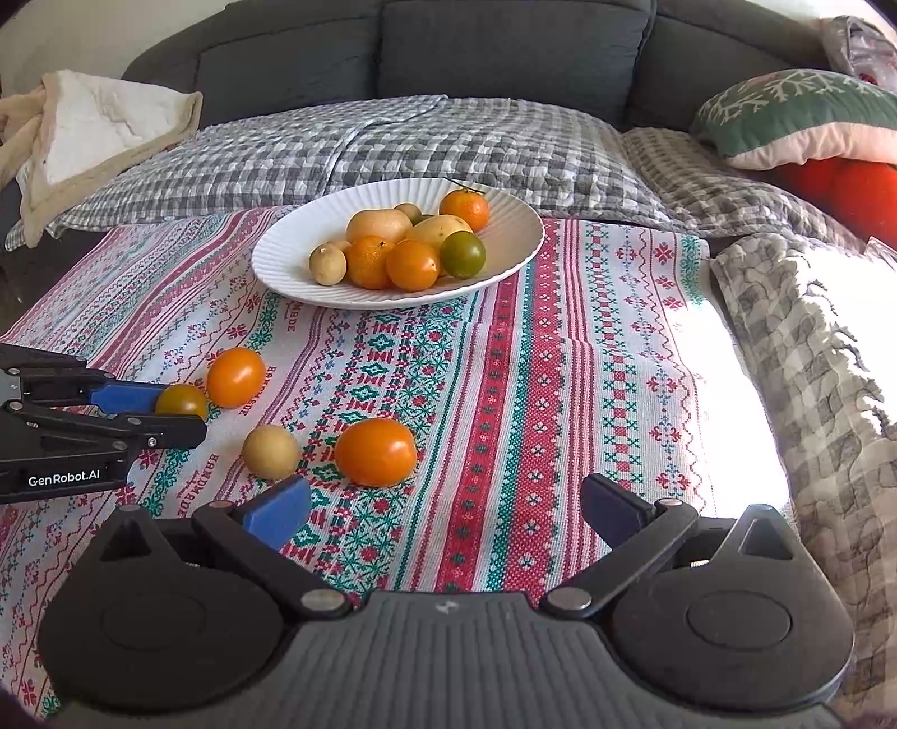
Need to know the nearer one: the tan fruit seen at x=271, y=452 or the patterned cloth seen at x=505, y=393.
The tan fruit
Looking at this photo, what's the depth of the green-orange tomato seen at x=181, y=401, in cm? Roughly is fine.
20 cm
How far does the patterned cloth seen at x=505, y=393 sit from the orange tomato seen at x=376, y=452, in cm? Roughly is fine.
8 cm
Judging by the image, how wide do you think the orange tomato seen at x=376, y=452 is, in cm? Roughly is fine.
4 cm
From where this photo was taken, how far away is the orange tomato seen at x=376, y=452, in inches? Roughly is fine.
7 in
